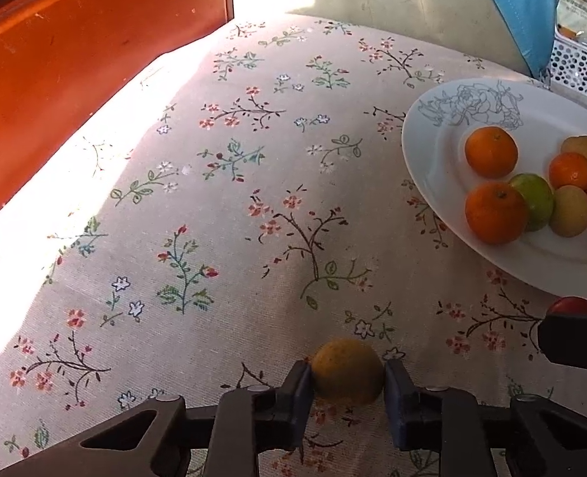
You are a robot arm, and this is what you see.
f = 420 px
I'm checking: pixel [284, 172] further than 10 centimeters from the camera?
Yep
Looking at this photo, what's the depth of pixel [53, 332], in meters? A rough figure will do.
It's 0.19 meters away.
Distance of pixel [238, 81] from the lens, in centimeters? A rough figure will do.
Depth: 32 centimeters.
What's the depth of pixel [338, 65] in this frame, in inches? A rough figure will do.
Maybe 13 inches.
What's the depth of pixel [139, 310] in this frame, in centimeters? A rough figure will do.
That's 19 centimeters.
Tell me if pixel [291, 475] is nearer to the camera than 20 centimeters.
Yep
